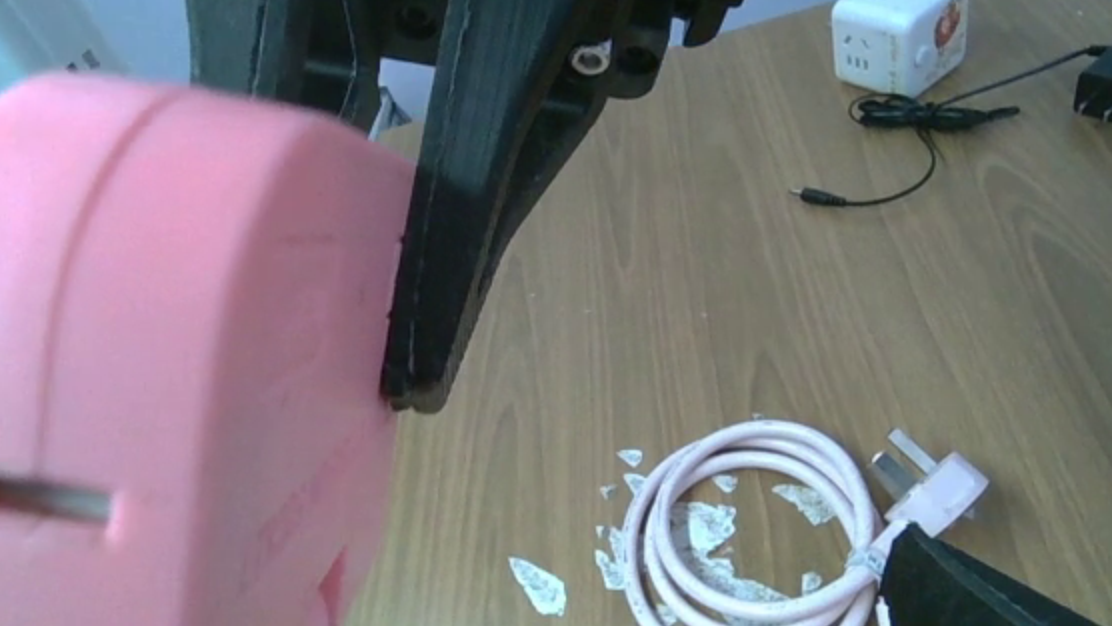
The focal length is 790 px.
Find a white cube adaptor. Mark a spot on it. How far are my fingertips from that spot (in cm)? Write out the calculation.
Where the fingertips would meet: pixel (547, 590), depth ~ 9.6 cm
White cube adaptor: pixel (903, 19), depth ~ 44.9 cm
Ahead = object depth - fingertip depth = 44.9 - 9.6 = 35.3 cm
Right of the fingertips ~ 20.8 cm
Down from the fingertips ~ -20.8 cm
Total distance = sqrt(ahead**2 + right**2 + down**2) = sqrt(35.3**2 + 20.8**2 + (-20.8)**2) = 45.9 cm
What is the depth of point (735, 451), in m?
0.35
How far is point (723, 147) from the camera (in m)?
0.51
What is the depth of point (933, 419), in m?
0.34
